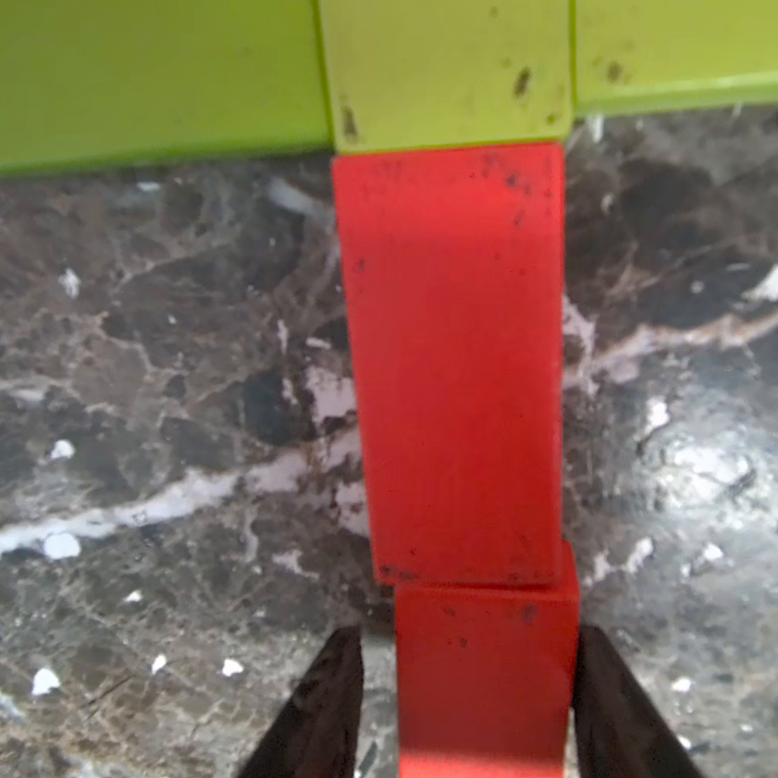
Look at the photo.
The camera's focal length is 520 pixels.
left-right and up-down from the gripper's centerline to the flat red rectangular block at (x=453, y=359): Left: 0 centimetres / up: 6 centimetres
